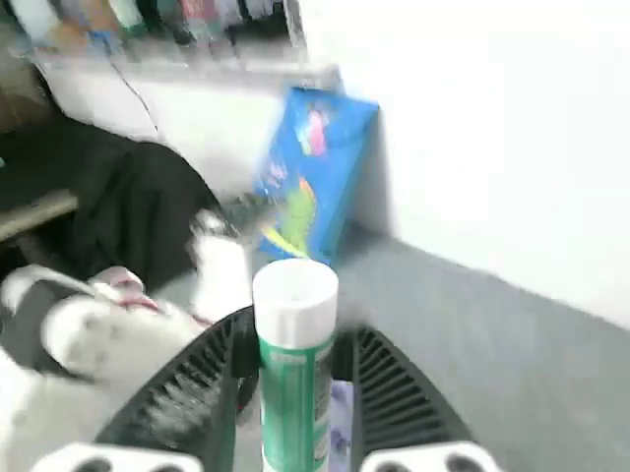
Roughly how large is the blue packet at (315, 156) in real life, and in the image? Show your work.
Physical span ≈ 23.7 cm
Opposite edges: (287, 240), (337, 94)
Span in the image = √((337 - 287)² + (240 - 94)²) = 154 px
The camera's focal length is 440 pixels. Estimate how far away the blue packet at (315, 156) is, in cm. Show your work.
Depth = focal length · physical span / span in the image = 440 · 23.7 / 154 = 67.7 cm
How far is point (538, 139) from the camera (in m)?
0.487
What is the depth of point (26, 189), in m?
1.322
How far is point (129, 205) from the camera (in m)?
1.010
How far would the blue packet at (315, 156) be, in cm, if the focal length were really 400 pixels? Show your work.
Depth = focal length · physical span / span in the image = 400 · 23.7 / 154 = 61.6 cm
